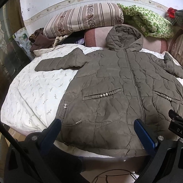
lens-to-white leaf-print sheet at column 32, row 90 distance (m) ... 0.393
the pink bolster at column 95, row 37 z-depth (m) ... 0.638
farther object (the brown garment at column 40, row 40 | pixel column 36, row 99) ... brown garment at column 40, row 40
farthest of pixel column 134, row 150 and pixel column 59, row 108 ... pixel column 59, row 108
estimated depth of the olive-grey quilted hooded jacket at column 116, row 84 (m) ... 0.295
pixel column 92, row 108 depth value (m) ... 0.254
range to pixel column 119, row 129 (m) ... 0.191
